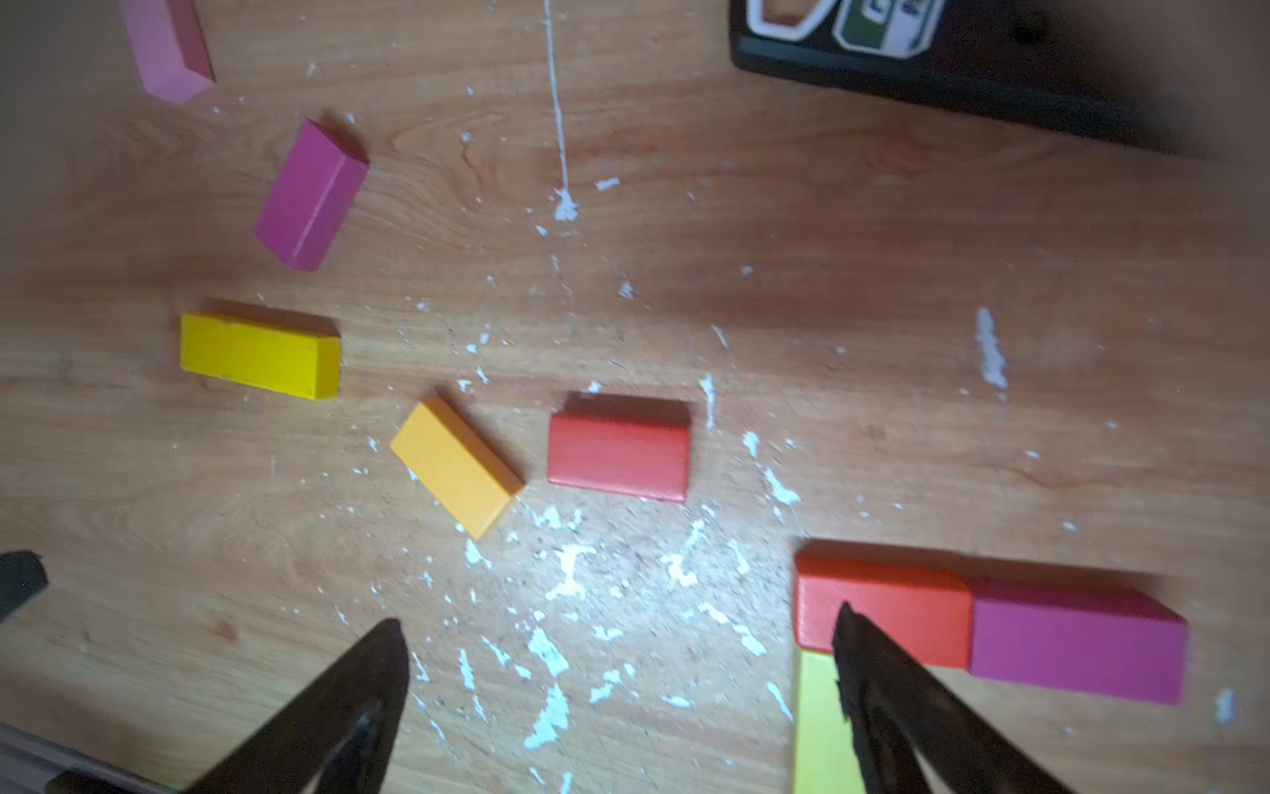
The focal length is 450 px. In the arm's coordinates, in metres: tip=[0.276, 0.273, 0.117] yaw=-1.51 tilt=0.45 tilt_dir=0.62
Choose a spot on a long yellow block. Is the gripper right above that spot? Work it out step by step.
Long yellow block: at (253, 354)
Where the gripper would land: (680, 503)
Offset right in the picture ≈ -0.222 m
Offset up in the picture ≈ 0.055 m
Picture right, in the arm's axes = (cos(yaw), sin(yaw)) = (cos(-1.51), sin(-1.51)) = (0.061, -0.998)
Picture up, in the arm's axes = (-sin(yaw), cos(yaw)) = (0.998, 0.061)
Move = offset right × picture right + offset up × picture up = -0.222 × (0.061, -0.998) + 0.055 × (0.998, 0.061) = (0.041, 0.225) m
Target = tip + move = (0.276, 0.273) + (0.041, 0.225) = (0.317, 0.498) m
Length of the move = √(0.041² + 0.225²) = 0.229 m
Lined up (within 0.02 m)? 0.229 ≥ 0.02, so no
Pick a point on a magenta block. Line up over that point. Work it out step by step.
Magenta block: at (1078, 640)
Where the gripper would land: (680, 503)
Offset right in the picture ≈ 0.136 m
Offset up in the picture ≈ -0.033 m
Picture right, in the arm's axes = (cos(yaw), sin(yaw)) = (cos(-1.51), sin(-1.51)) = (0.061, -0.998)
Picture up, in the arm's axes = (-sin(yaw), cos(yaw)) = (0.998, 0.061)
Move = offset right × picture right + offset up × picture up = 0.136 × (0.061, -0.998) + (-0.033) × (0.998, 0.061) = (-0.025, -0.138) m
Target = tip + move = (0.276, 0.273) + (-0.025, -0.138) = (0.251, 0.135) m
Length of the move = √((-0.025)² + (-0.138)²) = 0.140 m
Lined up before the move (within 0.02 m)? 0.140 ≥ 0.02, so no
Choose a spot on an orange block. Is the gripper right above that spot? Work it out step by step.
Orange block: at (919, 602)
Where the gripper would land: (680, 503)
Offset right in the picture ≈ 0.087 m
Offset up in the picture ≈ -0.027 m
Picture right, in the arm's axes = (cos(yaw), sin(yaw)) = (cos(-1.51), sin(-1.51)) = (0.061, -0.998)
Picture up, in the arm's axes = (-sin(yaw), cos(yaw)) = (0.998, 0.061)
Move = offset right × picture right + offset up × picture up = 0.087 × (0.061, -0.998) + (-0.027) × (0.998, 0.061) = (-0.022, -0.088) m
Target = tip + move = (0.276, 0.273) + (-0.022, -0.088) = (0.254, 0.185) m
Length of the move = √((-0.022)² + (-0.088)²) = 0.091 m
Lined up (within 0.02 m)? 0.091 ≥ 0.02, so no
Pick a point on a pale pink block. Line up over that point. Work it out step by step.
Pale pink block: at (169, 51)
Where the gripper would land: (680, 503)
Offset right in the picture ≈ -0.261 m
Offset up in the picture ≈ 0.197 m
Picture right, in the arm's axes = (cos(yaw), sin(yaw)) = (cos(-1.51), sin(-1.51)) = (0.061, -0.998)
Picture up, in the arm's axes = (-sin(yaw), cos(yaw)) = (0.998, 0.061)
Move = offset right × picture right + offset up × picture up = -0.261 × (0.061, -0.998) + 0.197 × (0.998, 0.061) = (0.181, 0.272) m
Target = tip + move = (0.276, 0.273) + (0.181, 0.272) = (0.457, 0.545) m
Length of the move = √(0.181² + 0.272²) = 0.327 m
Lined up before the move (within 0.02 m)? 0.327 ≥ 0.02, so no
